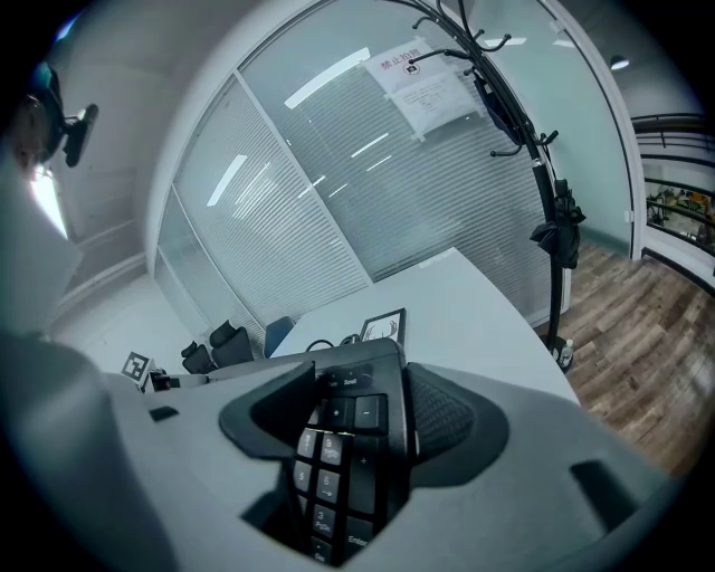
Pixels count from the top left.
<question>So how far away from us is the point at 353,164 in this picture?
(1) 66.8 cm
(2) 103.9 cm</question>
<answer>1</answer>
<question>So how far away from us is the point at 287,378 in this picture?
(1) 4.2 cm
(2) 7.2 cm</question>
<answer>2</answer>
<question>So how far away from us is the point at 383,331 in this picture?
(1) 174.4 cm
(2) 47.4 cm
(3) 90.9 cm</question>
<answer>2</answer>
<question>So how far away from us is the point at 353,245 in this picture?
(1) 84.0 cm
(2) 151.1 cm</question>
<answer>1</answer>
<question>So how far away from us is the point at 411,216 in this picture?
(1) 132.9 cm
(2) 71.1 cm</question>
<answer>2</answer>
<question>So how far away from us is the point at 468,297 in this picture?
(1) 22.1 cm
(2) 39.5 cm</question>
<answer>2</answer>
